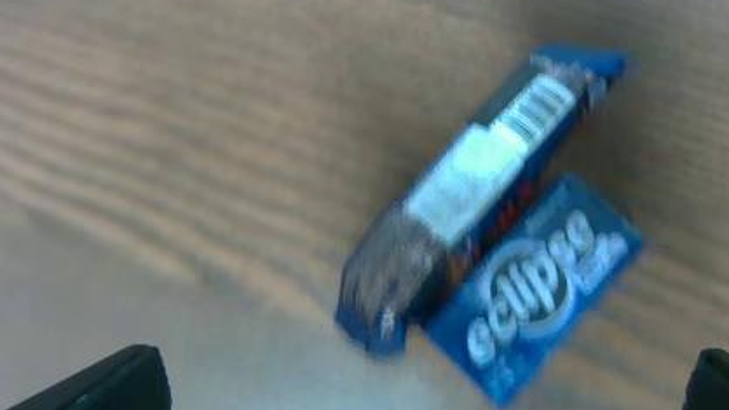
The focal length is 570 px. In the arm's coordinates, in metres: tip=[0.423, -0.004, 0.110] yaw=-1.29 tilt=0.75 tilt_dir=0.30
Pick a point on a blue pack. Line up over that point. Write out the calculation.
Blue pack: at (545, 274)
Spot straight below the gripper: (425, 366)
Gap right in the image ≈ 0.041 m
Gap up in the image ≈ 0.030 m
Image right, in the arm's axes = (cos(yaw), sin(yaw)) = (cos(-1.29), sin(-1.29)) = (0.277, -0.961)
Image up, in the arm's axes = (-sin(yaw), cos(yaw)) = (0.961, 0.277)
Move = gap right · image right + gap up · image up = 0.041 · (0.277, -0.961) + 0.030 · (0.961, 0.277) = (0.040, -0.031) m
New position = tip + move = (0.423, -0.004) + (0.040, -0.031) = (0.463, -0.035) m
Distance to move = √(0.040² + (-0.031)²) = 0.051 m
Lined up before moving (within 0.02 m)? 0.051 ≥ 0.02, so no
